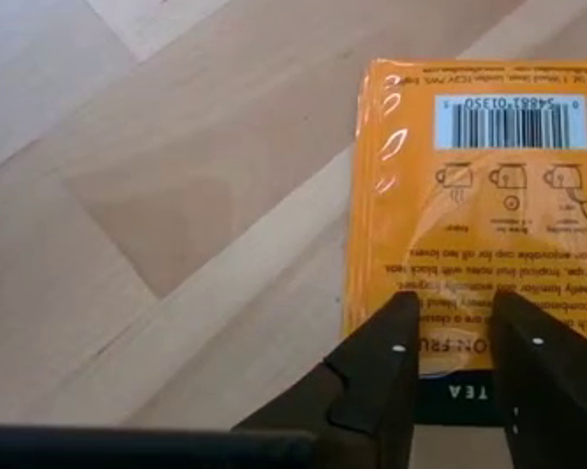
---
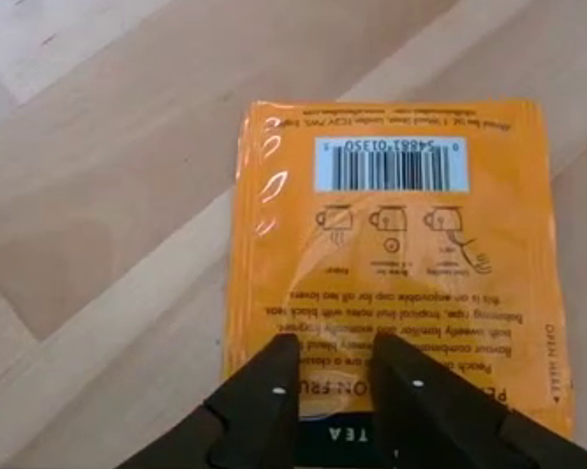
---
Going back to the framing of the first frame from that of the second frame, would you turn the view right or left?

Left

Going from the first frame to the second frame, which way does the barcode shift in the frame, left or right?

Left

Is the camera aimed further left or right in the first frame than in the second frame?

Left

